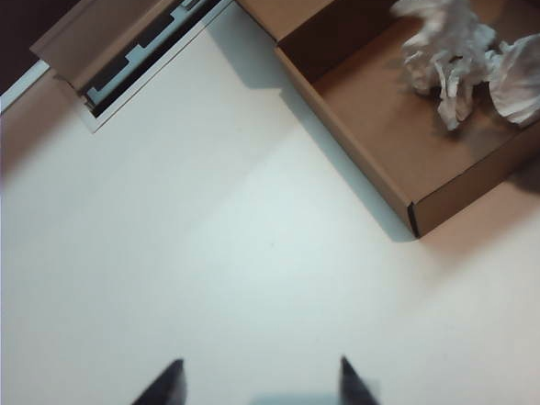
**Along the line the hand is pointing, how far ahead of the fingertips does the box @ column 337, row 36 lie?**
about 331 mm

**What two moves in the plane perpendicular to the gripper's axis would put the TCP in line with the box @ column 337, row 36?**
38 mm right and 33 mm up

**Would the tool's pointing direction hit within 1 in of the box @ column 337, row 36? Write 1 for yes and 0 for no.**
0

